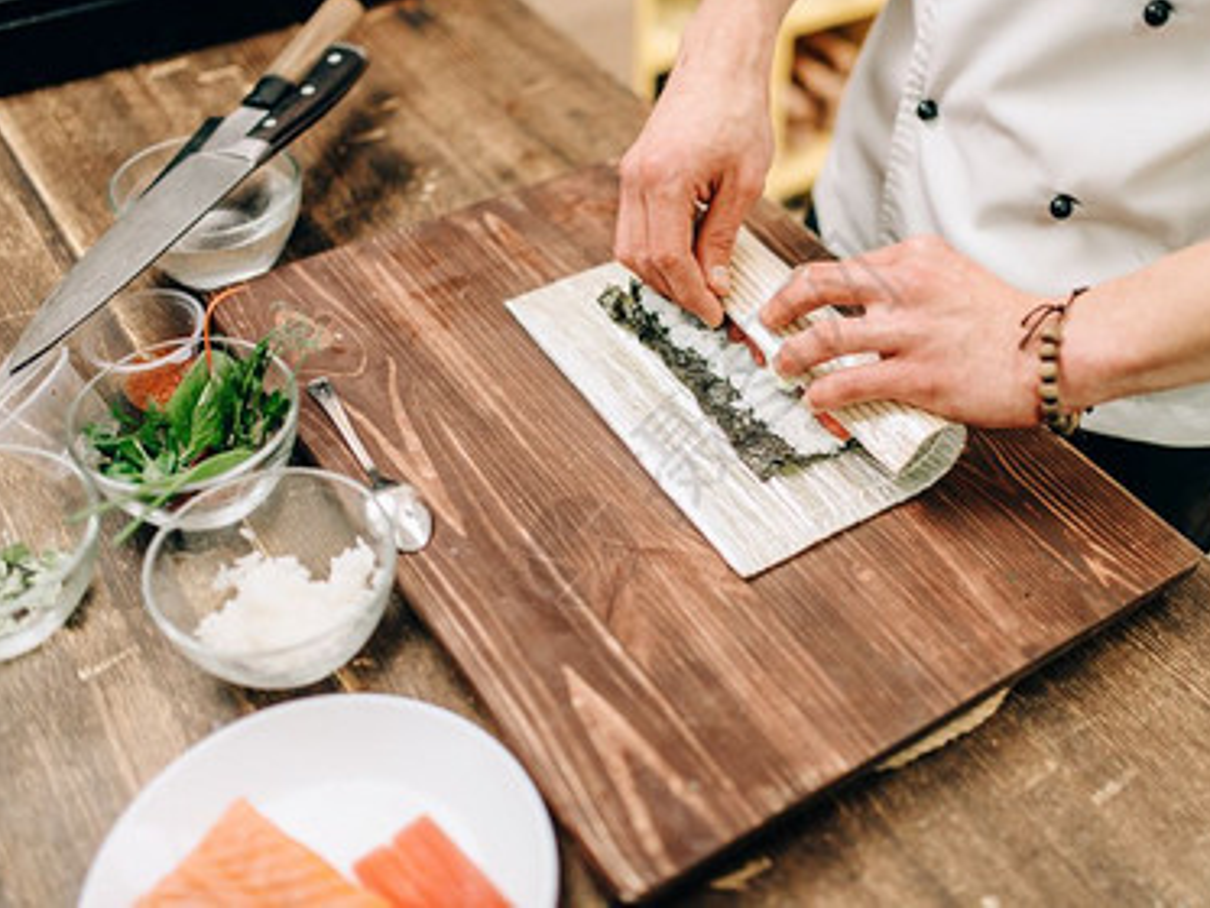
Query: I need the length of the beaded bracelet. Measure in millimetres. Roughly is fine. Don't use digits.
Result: Sixty-five millimetres.
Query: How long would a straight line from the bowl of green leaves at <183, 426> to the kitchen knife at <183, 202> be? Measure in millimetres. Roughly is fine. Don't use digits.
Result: One hundred sixty-two millimetres.
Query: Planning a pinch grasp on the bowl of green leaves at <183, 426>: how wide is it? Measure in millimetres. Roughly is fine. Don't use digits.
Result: One hundred twenty-three millimetres.
